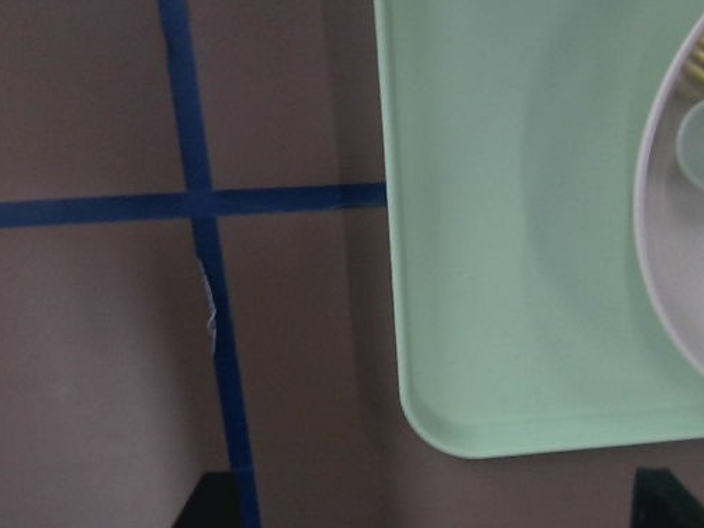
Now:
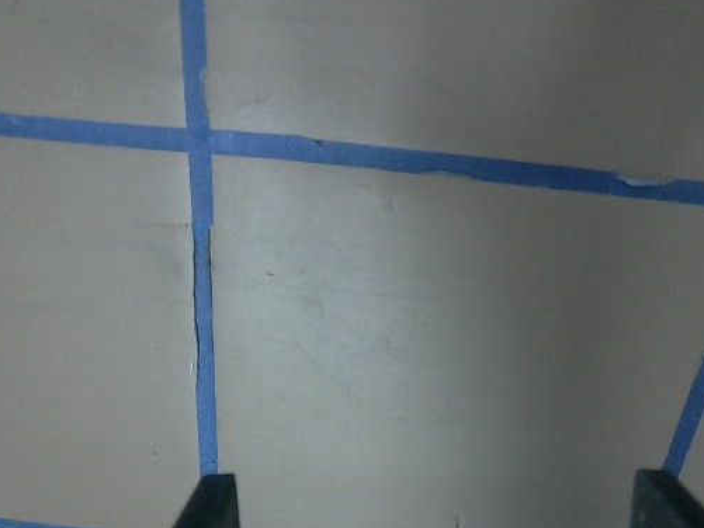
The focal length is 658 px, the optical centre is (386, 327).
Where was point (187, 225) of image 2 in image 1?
out of view
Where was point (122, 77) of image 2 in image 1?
out of view
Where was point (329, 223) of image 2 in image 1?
out of view
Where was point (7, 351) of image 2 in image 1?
out of view
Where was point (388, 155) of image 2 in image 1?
out of view
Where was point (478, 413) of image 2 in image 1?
out of view
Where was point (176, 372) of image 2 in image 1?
out of view
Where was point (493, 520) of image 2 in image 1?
out of view
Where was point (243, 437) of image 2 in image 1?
out of view
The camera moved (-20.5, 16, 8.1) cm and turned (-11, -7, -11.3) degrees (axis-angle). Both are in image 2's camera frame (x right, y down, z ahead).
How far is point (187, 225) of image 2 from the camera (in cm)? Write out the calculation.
Match in image 1: out of view, so can't triangulate
Depth ≈ 29.4 cm
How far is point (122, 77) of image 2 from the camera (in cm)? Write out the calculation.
Match in image 1: out of view, so can't triangulate
Depth ≈ 26.8 cm
